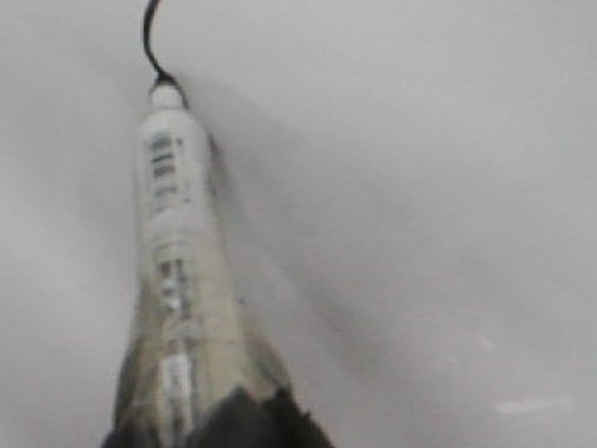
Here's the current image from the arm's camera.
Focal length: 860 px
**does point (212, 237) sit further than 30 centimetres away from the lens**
nope

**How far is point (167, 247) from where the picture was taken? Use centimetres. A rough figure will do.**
13 centimetres

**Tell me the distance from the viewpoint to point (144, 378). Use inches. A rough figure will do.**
5 inches

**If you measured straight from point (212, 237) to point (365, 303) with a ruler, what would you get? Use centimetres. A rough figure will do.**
5 centimetres

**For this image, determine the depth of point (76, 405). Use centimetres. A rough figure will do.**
24 centimetres

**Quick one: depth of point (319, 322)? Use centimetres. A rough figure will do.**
18 centimetres

